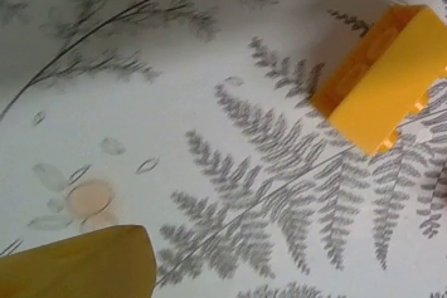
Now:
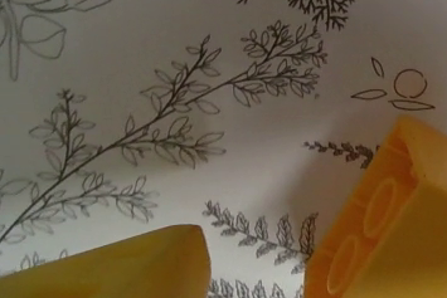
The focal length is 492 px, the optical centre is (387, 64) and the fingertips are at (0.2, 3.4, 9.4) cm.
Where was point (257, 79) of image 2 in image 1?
out of view
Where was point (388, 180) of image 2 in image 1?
[388, 30]
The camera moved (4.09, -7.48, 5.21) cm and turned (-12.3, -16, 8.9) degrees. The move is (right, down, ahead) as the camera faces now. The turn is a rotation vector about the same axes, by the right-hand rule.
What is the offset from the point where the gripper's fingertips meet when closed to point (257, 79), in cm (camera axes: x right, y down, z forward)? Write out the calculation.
Same point in image 1: out of view, so can't triangulate
Depth ≈ 10.9 cm
Right of the camera = (x − centre x) × depth / focal length = (257 − 387) × 10.9 / 492 = -2.9 cm
Down from the camera = (y − centre y) × depth / focal length = (79 − 64) × 10.9 / 492 = 0.3 cm
From the fingertips = (right, down, depth) − fingertips = (-2.9, 0.3, 10.9) − (0.2, 3.4, 9.4) = (-3.1, -3.1, 1.5) cm
Between the fingers? no
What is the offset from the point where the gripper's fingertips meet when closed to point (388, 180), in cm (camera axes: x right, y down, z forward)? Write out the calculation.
Same point in image 1: (388, 30)
Lens distortion: small
With the camera's turn undone = (388, 30) rotated by (12.3, 16, -8.9) degrees = (517, -94)
Shift in y = -94 − 180 = -274 px
Pixels from centre = -94 − 64 = -158 px
Depth = (focal length × move down − pixels from centre × move ahead) / shift = (492 × (-7.48) − (-158) × 5.21) / (-274) = (-3680.16 − (-823.18)) / (-274) = -2856.98 / (-274) = 10.4 cm
Right of the camera = (x − centre x) × depth / focal length = (388 − 387) × 10.4 / 492 = 0.0 cm
Down from the camera = (y − centre y) × depth / focal length = (180 − 64) × 10.4 / 492 = 2.5 cm
From the fingertips = (right, down, depth) − fingertips = (0.0, 2.5, 10.4) − (0.2, 3.4, 9.4) = (-0.2, -0.9, 1.0) cm
Between the fingers? maybe
